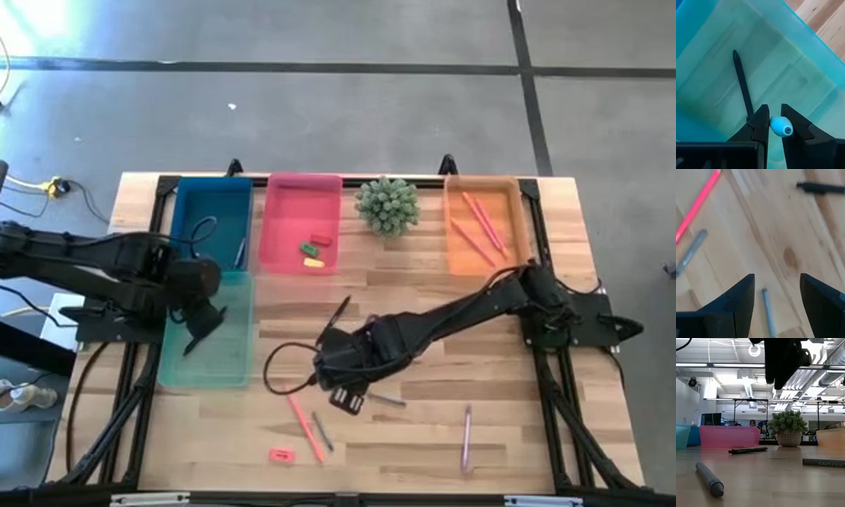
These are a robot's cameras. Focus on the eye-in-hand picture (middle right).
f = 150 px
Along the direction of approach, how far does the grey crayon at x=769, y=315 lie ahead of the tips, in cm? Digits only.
8.8

